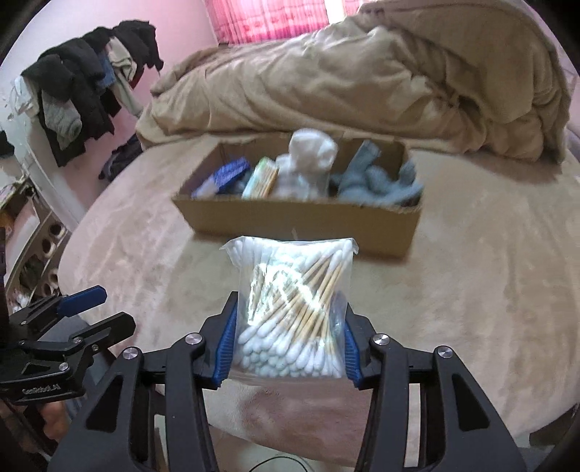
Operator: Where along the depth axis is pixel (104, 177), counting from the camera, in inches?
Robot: About 49.3 inches from the camera.
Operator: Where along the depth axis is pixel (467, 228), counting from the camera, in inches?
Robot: About 8.1 inches from the camera.
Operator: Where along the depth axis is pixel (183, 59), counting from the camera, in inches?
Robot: About 20.2 inches from the camera.
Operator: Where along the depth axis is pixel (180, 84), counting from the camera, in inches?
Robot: About 18.9 inches from the camera.
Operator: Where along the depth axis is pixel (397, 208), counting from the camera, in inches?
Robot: About 6.0 inches from the camera.
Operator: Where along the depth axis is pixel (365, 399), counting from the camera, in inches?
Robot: About 5.3 inches from the camera.
